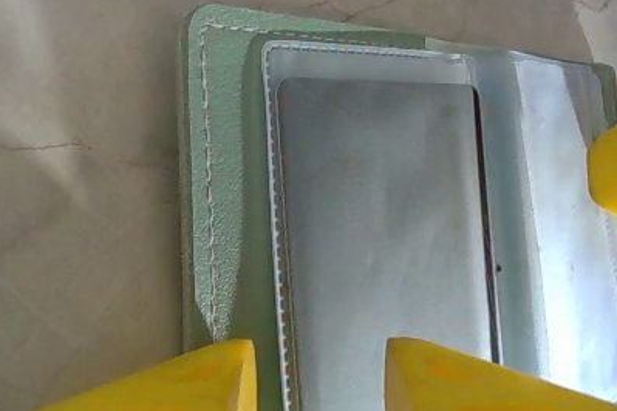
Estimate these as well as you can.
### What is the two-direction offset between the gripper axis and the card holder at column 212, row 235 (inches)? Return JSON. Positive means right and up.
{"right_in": -0.6, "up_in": 0.7}

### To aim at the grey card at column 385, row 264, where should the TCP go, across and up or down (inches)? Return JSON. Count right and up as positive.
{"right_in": 0.5, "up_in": 0.1}

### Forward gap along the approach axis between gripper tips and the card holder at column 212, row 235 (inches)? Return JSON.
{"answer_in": 0.4}

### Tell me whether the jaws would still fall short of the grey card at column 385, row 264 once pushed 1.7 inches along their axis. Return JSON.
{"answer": false}

